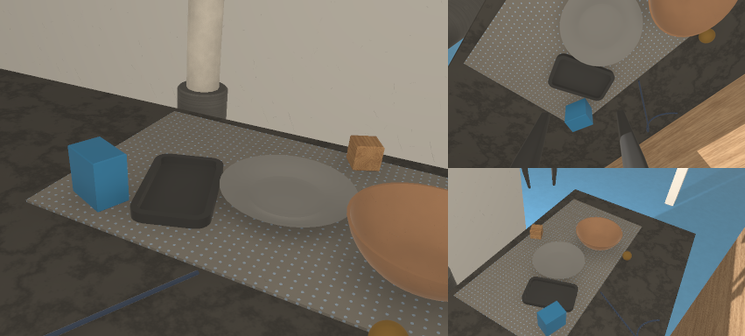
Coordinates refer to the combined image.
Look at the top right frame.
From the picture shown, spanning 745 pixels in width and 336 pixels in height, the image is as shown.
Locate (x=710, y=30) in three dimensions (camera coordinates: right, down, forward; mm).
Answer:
(232, -110, 373)

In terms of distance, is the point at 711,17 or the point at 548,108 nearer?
the point at 711,17

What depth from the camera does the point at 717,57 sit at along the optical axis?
1.438 feet

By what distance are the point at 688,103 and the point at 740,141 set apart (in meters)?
0.19

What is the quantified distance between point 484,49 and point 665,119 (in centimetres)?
50.4

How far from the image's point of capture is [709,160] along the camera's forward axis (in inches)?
21.98

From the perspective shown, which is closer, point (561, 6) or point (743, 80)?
point (561, 6)

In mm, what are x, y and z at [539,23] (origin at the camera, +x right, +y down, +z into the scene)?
(-111, -117, 355)

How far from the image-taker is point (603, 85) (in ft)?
1.47

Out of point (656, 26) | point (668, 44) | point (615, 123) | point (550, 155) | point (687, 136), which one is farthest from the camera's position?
point (687, 136)

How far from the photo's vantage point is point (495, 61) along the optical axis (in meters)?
0.39

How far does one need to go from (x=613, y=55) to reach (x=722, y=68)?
0.29 metres

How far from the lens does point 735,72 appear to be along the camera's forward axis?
0.47 m

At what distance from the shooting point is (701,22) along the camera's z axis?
346 millimetres

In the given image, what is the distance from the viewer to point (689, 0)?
350 mm

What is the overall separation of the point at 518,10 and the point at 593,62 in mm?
175

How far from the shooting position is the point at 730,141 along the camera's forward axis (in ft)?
1.78
